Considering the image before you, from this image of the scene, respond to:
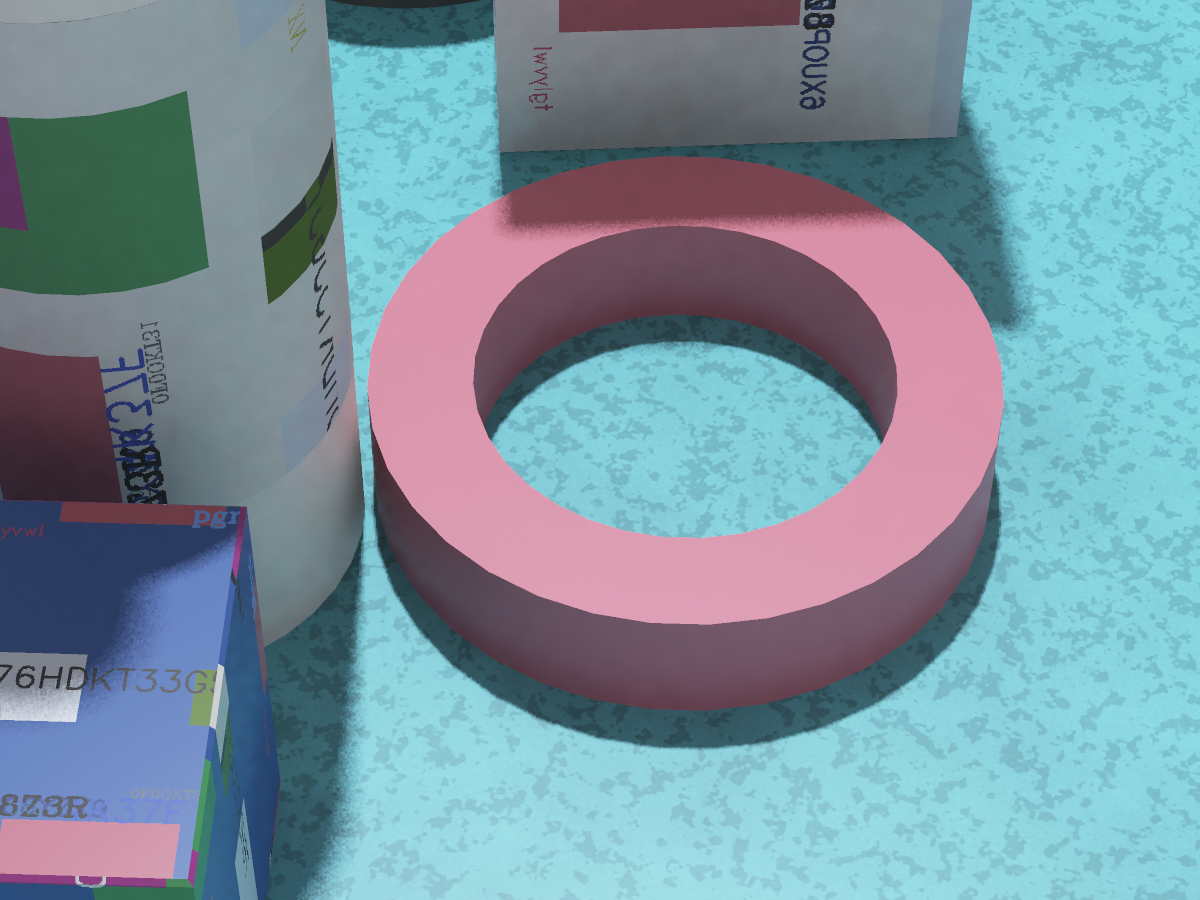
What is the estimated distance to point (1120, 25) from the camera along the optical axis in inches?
26.55

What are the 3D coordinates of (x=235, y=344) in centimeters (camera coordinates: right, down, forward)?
(-5.8, -1.7, 50.8)

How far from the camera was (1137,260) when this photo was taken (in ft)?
2.062

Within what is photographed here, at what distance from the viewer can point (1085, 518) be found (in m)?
0.585

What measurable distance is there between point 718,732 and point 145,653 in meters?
0.121

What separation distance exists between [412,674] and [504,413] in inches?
2.49

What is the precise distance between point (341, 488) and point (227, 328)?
63mm

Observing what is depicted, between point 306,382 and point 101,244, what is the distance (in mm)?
59

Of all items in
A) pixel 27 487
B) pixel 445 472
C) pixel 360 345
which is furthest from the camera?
pixel 360 345

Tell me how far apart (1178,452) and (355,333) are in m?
0.157

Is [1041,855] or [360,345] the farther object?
[360,345]

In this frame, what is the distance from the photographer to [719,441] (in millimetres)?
597

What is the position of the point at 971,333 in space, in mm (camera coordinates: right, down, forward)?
(67, -21, 582)

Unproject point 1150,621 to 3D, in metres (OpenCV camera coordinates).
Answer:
(0.097, 0.030, 0.569)

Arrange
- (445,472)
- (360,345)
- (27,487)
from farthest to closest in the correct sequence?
(360,345)
(445,472)
(27,487)

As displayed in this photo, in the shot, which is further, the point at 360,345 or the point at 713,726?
the point at 360,345

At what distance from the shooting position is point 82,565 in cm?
48.2

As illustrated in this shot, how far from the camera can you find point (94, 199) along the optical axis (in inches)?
18.64

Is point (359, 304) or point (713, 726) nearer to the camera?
point (713, 726)

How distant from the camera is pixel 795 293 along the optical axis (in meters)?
0.604

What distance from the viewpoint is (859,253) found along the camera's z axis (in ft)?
1.954

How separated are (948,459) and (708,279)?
72 mm

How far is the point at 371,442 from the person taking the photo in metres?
0.583
